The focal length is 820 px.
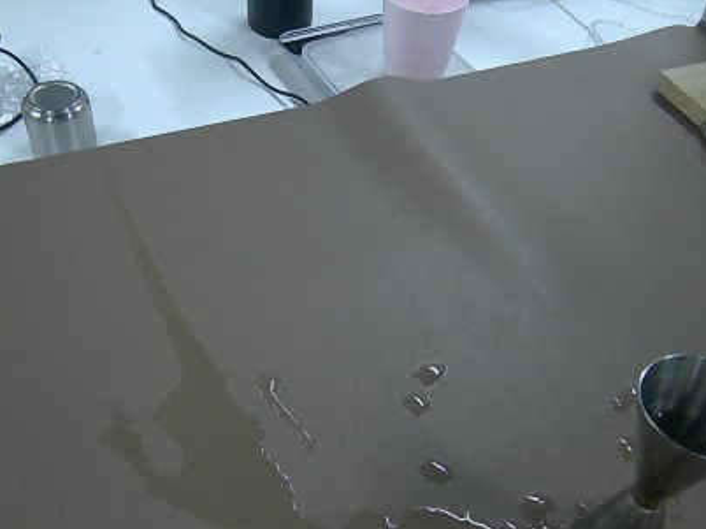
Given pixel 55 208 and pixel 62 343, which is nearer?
pixel 62 343

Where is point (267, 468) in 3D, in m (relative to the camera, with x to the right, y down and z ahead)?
(-0.042, 0.100, 0.398)

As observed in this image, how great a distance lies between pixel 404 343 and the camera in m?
0.461

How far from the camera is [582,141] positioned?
1.997 feet

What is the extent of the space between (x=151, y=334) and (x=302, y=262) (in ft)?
0.339

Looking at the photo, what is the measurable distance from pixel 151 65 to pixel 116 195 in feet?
1.122

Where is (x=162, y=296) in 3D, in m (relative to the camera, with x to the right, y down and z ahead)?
(-0.111, 0.018, 0.473)

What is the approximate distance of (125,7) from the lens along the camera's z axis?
909mm

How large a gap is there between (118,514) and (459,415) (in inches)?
6.99

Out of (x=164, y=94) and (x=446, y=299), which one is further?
(x=164, y=94)

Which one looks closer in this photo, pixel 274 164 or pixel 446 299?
pixel 446 299

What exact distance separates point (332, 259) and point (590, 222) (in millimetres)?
176

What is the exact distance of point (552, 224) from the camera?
54.2 cm

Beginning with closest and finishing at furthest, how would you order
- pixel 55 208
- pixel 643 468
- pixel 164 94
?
1. pixel 643 468
2. pixel 55 208
3. pixel 164 94

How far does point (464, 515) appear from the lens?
0.389 metres

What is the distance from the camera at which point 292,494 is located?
1.276 feet

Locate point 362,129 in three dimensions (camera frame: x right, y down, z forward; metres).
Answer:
(0.007, -0.099, 0.600)

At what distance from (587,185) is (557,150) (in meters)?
0.040

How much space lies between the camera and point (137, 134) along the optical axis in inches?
29.49

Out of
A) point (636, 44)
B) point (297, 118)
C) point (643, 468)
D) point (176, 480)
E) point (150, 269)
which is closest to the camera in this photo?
point (643, 468)

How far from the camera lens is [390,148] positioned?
58.7 cm

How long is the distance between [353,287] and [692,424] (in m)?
0.218

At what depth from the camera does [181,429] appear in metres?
0.409
